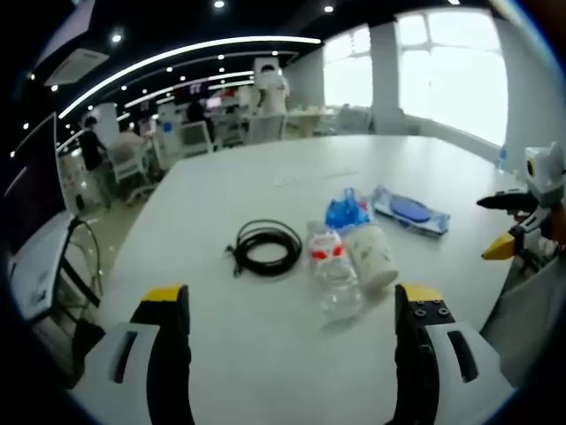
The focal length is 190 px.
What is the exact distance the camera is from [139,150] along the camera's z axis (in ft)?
6.419

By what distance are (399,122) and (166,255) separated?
6.263ft

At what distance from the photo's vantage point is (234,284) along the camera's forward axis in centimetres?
25.8

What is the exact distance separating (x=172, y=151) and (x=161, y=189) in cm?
322.8

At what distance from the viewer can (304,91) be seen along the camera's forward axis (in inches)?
188.56

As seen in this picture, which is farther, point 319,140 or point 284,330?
point 319,140

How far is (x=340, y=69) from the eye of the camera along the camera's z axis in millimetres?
3143

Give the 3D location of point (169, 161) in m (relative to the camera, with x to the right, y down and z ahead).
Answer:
(-2.419, -0.921, 3.109)

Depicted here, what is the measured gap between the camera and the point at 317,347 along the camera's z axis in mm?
172

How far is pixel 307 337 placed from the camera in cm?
18.5

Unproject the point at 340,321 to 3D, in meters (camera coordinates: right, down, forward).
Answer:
(0.063, 0.144, 0.199)

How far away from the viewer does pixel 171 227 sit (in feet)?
1.267

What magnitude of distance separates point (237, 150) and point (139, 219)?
2.188 feet

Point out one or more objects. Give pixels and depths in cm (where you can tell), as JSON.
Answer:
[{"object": "crumpled blue packet", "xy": [347, 211], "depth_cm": 38.1}, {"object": "clear plastic bottle", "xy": [330, 270]}, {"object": "flat wipes pack", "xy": [409, 212], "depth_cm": 36.3}, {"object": "coiled black cable", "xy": [263, 248]}, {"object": "white counter", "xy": [221, 186], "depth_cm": 56.8}, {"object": "toppled white paper cup", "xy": [370, 258], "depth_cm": 22.4}]

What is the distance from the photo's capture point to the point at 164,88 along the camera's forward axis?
150.83 inches

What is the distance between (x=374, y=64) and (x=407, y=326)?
3567mm

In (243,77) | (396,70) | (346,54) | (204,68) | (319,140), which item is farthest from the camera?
(243,77)

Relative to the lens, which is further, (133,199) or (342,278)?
(133,199)
